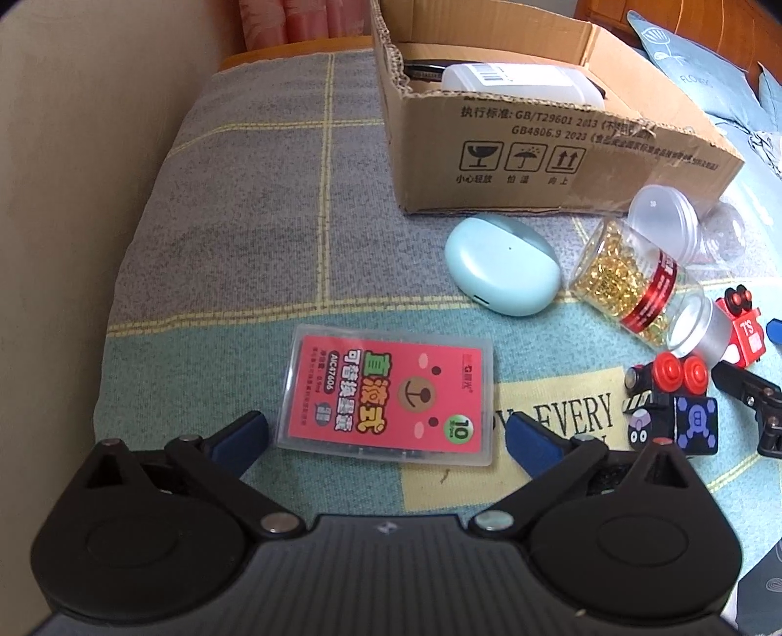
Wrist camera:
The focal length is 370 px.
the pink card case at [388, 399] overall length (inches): 3.4
